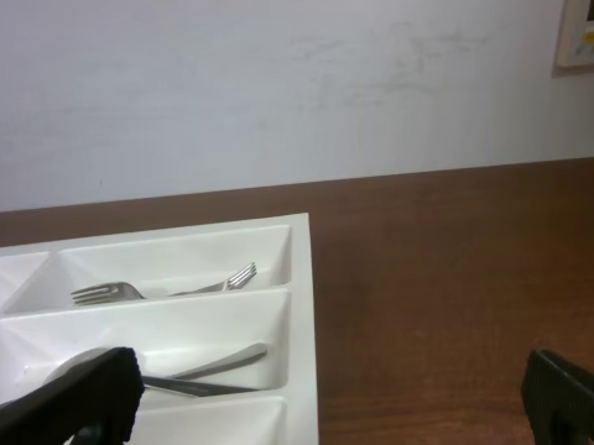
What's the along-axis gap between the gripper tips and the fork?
Estimated 0.252 meters.
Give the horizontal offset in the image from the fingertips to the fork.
About 0.214 meters to the left, I think.
